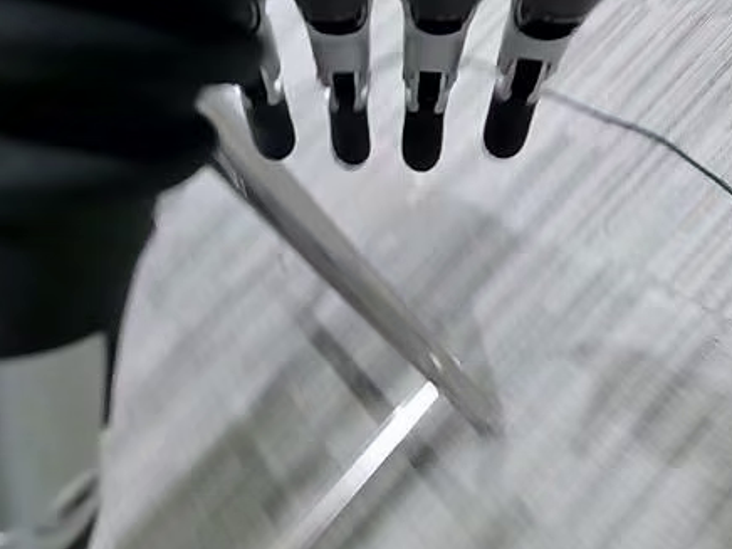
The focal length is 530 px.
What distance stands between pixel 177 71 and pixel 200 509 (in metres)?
0.73

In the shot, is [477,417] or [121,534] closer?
[477,417]

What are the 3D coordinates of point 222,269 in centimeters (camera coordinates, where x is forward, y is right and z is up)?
(87.6, -23.5, 0.9)

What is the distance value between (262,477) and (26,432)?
0.65 m

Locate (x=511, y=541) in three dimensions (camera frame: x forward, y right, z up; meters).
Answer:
(0.510, 0.138, -0.252)

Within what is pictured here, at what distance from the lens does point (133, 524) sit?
72.7 centimetres

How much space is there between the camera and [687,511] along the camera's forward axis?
46.2 cm

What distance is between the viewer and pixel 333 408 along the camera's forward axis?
66.7 centimetres

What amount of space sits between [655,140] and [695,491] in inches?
15.79

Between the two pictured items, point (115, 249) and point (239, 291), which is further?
point (239, 291)

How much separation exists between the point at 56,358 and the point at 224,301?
31.26 inches

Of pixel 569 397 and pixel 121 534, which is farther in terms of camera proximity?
pixel 121 534

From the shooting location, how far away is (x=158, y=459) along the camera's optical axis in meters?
0.76

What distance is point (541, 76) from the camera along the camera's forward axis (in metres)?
0.14

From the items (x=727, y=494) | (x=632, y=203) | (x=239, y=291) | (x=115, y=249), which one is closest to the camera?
(x=115, y=249)

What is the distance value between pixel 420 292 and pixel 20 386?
0.62 metres

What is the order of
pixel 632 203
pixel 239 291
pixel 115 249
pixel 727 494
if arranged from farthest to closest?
pixel 239 291
pixel 632 203
pixel 727 494
pixel 115 249

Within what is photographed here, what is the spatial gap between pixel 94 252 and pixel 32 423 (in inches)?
0.96

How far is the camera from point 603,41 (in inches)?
29.48

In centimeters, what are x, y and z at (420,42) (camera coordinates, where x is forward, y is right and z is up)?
(14.3, 1.5, 6.4)

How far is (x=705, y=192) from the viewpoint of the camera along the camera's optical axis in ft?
1.91

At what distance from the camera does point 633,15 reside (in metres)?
0.75

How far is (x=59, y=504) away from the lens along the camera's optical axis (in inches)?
3.04
